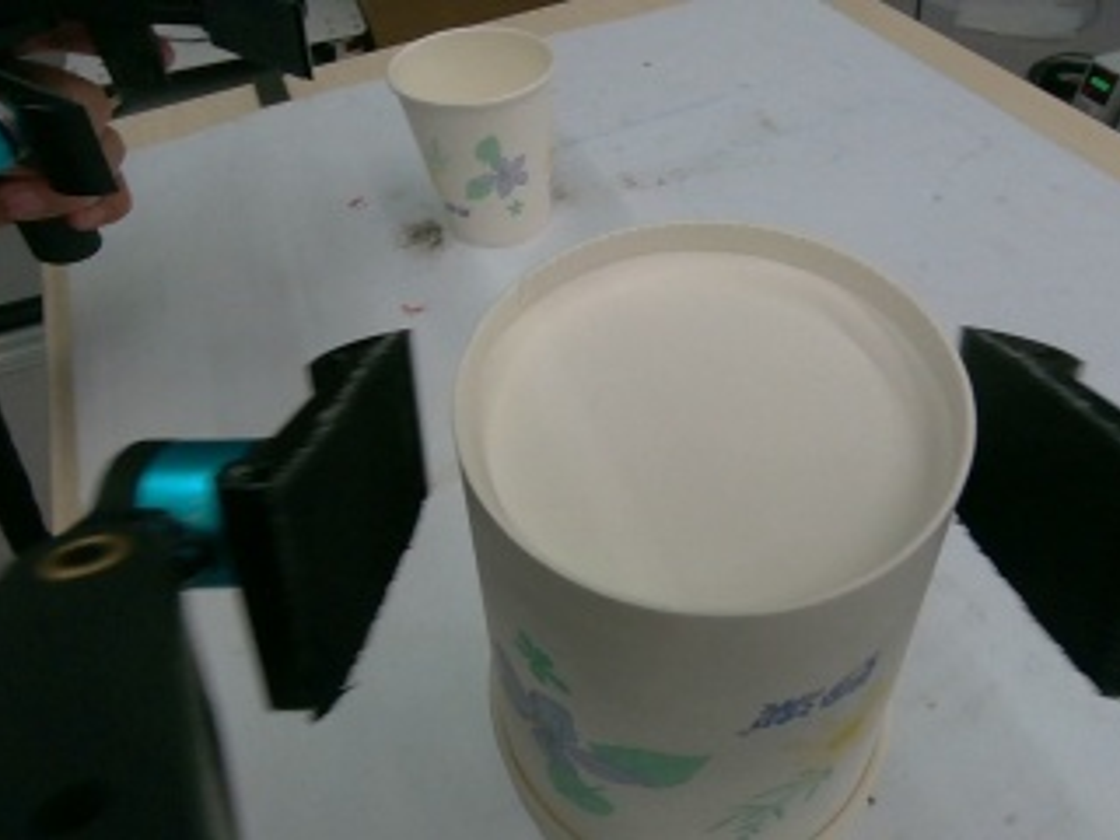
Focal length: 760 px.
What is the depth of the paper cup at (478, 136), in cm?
33.3
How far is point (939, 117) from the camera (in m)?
0.441
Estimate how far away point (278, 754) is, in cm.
22.7
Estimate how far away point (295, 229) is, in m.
0.394
